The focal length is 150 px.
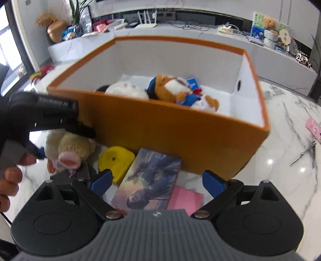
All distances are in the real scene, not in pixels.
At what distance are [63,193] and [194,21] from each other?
167.1 centimetres

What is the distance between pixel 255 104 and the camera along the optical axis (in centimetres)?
15.3

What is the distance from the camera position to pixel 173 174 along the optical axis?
169 mm

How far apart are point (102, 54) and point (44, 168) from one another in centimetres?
26.4

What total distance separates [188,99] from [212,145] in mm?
108

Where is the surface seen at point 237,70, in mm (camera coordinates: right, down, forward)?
(165, -135, 259)

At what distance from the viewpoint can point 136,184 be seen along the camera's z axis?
160mm

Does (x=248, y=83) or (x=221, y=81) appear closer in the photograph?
(x=248, y=83)

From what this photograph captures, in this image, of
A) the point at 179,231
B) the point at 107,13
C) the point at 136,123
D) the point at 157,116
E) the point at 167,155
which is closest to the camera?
the point at 179,231

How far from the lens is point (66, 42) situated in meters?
1.43

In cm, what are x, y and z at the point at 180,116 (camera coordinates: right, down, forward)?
(1.9, -1.6, 13.2)

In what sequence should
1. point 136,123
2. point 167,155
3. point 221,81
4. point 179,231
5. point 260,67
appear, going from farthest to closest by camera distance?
1. point 260,67
2. point 221,81
3. point 167,155
4. point 136,123
5. point 179,231

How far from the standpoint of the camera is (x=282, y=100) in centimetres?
30.3

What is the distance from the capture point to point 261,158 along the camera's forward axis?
212mm

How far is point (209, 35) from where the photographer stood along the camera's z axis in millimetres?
1020

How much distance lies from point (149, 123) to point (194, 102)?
10.7 centimetres

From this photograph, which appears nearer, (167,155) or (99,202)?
(99,202)

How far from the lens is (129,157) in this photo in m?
0.21

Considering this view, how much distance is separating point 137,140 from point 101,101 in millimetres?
67

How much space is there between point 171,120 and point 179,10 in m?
1.56

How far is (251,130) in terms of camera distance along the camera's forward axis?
0.11 m

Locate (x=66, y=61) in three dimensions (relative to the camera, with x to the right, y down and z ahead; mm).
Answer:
(-1302, -1053, 1670)

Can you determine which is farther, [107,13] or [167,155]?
[107,13]
